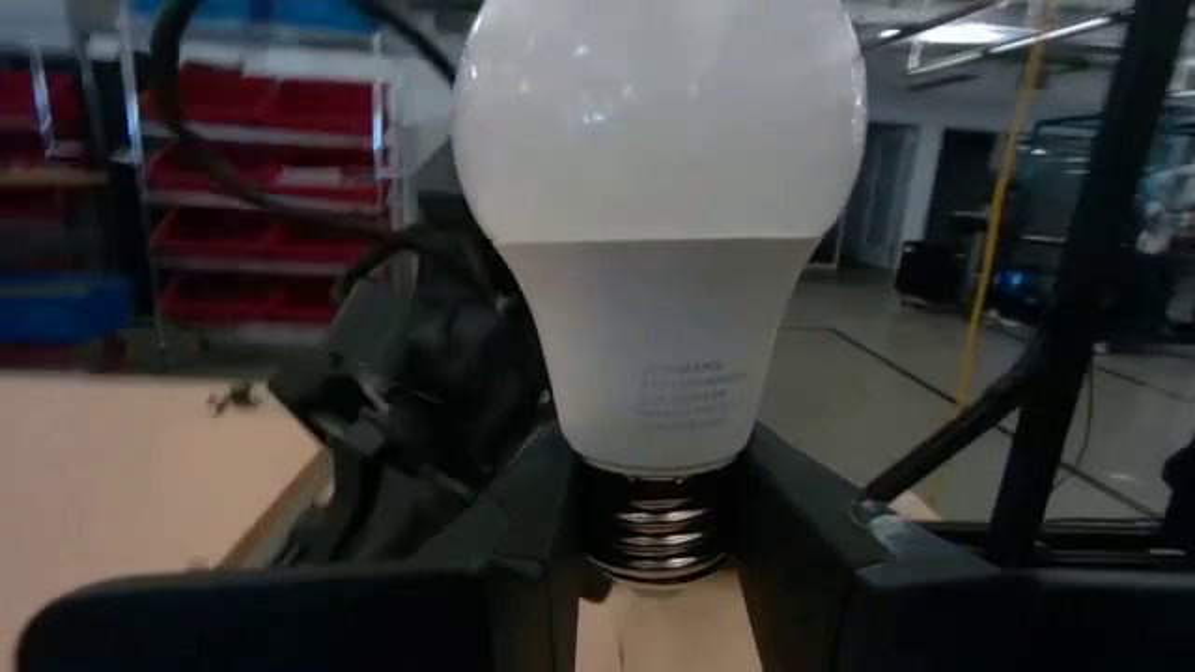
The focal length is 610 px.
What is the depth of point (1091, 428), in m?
3.005
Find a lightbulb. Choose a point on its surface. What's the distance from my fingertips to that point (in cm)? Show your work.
Where the fingertips would meet: pixel (658, 447), depth ≈ 11.0 cm
Lightbulb: pixel (654, 224), depth ≈ 7.1 cm
Forward = object depth - fingertip depth = 7.1 - 11.0 = -3.9 cm
Right of the fingertips ≈ -0.4 cm
Down from the fingertips ≈ -3.3 cm
Total distance = sqrt(forward^2 + right^2 + down^2) = sqrt((-3.9)^2 + (-0.4)^2 + (-3.3)^2) = 5.1 cm
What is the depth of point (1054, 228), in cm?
456.5
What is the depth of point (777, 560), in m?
0.078
